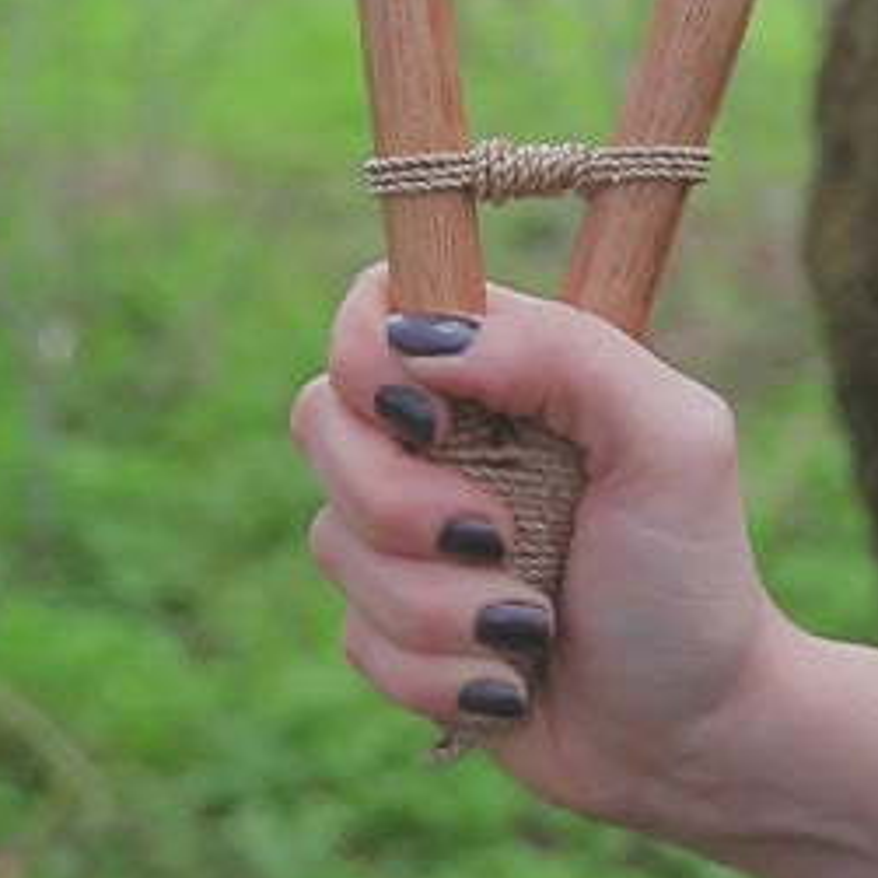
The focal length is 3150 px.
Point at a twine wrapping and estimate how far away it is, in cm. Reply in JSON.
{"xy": [533, 508], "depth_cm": 59.6}
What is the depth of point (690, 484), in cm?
59.4
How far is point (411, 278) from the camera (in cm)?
59.6
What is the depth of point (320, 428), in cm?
60.0
